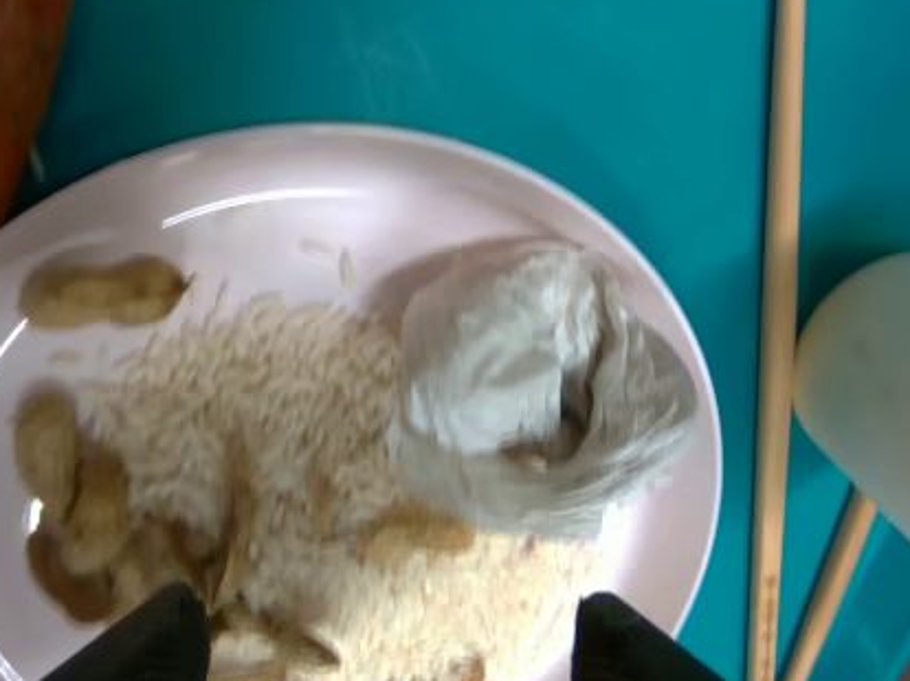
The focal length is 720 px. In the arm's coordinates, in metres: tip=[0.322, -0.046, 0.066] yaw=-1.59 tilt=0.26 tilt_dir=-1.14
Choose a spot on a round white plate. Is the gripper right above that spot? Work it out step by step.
Round white plate: pixel (247, 203)
Going straight down, the gripper lands at: (320, 432)
Error right in the image ≈ -0.013 m
Error up in the image ≈ 0.048 m
Image right, in the arm's axes = (cos(yaw), sin(yaw)) = (cos(-1.59), sin(-1.59)) = (-0.019, -1.000)
Image up, in the arm's axes = (-sin(yaw), cos(yaw)) = (1.000, -0.019)
Move = error right * image right + error up * image up = -0.013 * (-0.019, -1.000) + 0.048 * (1.000, -0.019) = (0.048, 0.012) m
Target = tip + move = (0.322, -0.046) + (0.048, 0.012) = (0.370, -0.034) m
Distance to move = sqrt(0.048^2 + 0.012^2) = 0.049 m
Lined up (within 0.02 m)? 0.049 >= 0.02, so no
